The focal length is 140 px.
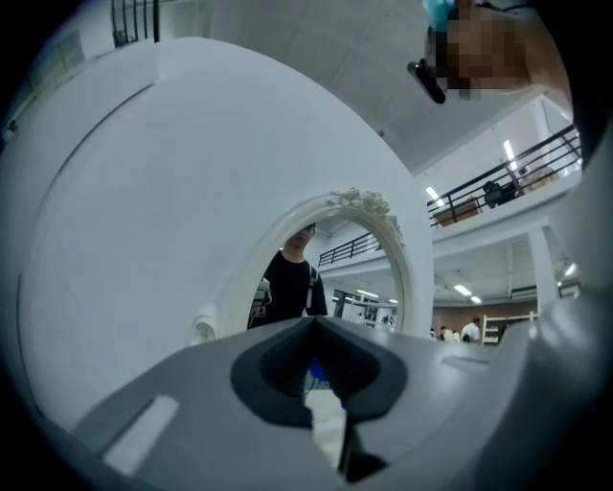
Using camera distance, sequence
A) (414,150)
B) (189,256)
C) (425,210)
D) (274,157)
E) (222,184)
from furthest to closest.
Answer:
(414,150), (425,210), (274,157), (222,184), (189,256)

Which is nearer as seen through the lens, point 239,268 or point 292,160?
point 239,268

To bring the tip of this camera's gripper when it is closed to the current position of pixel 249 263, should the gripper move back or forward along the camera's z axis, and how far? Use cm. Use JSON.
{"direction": "forward", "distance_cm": 14.0}

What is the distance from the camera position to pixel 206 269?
0.735 ft

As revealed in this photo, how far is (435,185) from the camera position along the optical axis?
3.55 meters

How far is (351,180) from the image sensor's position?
1.450ft

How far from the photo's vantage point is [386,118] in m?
2.86

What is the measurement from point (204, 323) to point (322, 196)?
0.36 meters

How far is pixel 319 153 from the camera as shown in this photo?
418 mm

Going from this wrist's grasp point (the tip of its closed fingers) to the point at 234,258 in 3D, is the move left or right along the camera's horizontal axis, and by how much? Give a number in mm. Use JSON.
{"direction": "left", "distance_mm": 150}

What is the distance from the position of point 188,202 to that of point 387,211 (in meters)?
0.51

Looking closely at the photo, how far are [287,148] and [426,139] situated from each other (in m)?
4.65

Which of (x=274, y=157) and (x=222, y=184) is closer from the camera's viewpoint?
(x=222, y=184)

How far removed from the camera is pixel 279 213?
30.2cm

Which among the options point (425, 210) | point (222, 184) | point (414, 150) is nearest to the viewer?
point (222, 184)

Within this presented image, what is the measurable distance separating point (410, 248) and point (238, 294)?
1.983 feet

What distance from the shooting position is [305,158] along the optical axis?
15.11 inches

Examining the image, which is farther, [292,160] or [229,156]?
[292,160]

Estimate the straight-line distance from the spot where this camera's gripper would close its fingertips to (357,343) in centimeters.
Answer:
4.8

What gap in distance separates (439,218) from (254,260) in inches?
143.78

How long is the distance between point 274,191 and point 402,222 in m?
0.51

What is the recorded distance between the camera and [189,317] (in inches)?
7.52

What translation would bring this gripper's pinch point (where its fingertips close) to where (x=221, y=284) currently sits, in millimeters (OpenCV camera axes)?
(-167, 17, 120)

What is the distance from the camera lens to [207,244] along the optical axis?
0.765ft

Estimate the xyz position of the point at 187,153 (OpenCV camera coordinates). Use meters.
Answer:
(-0.299, -0.221, 0.252)

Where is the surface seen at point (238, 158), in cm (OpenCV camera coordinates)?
(-17.3, -20.9, 29.9)

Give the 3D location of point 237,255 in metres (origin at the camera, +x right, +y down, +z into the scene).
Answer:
(-0.137, 0.020, 0.252)
